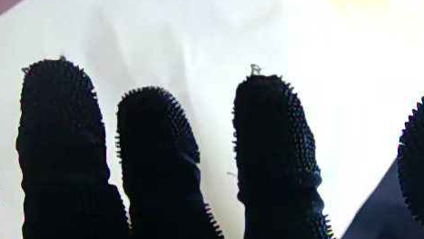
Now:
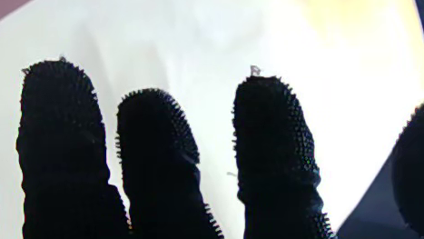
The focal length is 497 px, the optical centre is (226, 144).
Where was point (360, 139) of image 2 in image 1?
[380, 119]
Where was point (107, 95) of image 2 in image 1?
[118, 84]
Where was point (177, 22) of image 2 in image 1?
[192, 3]
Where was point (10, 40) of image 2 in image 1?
[26, 24]
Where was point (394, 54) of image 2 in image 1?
[414, 32]
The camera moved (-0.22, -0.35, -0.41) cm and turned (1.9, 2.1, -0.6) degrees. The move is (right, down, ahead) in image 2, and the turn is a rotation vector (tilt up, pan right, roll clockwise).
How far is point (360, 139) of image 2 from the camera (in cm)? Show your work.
In image 1: (380, 119)
Lens distortion: small
Without the rotation = (380, 119) rotated by (-1.9, -2.1, 0.6) degrees = (360, 137)
Shift in y = 137 - 139 = -2 px, too small to triangulate
Depth ≈ 126.9 cm
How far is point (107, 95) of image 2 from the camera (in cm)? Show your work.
In image 1: (118, 84)
Lens distortion: small
Without the rotation = (118, 84) rotated by (-1.9, -2.1, 0.6) degrees = (100, 99)
Shift in x = 100 - 107 = -7 px, too small to triangulate
Depth ≈ 87.6 cm
